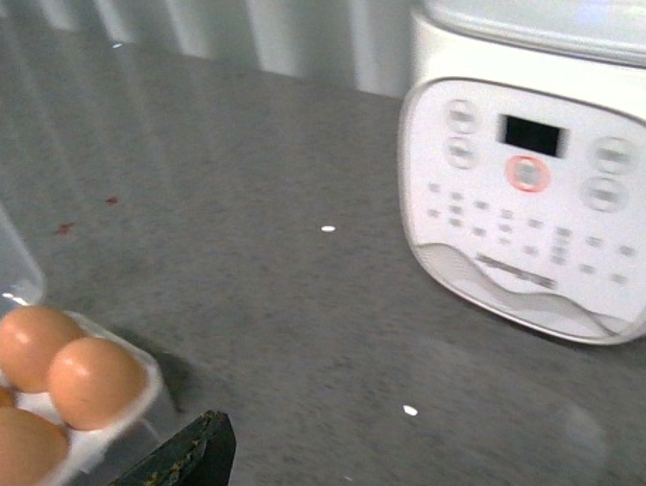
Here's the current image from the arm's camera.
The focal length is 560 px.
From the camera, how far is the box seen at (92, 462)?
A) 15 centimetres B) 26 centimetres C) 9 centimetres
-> B
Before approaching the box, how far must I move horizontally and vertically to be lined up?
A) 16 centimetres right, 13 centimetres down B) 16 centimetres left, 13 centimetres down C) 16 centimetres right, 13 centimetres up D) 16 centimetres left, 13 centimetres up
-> B
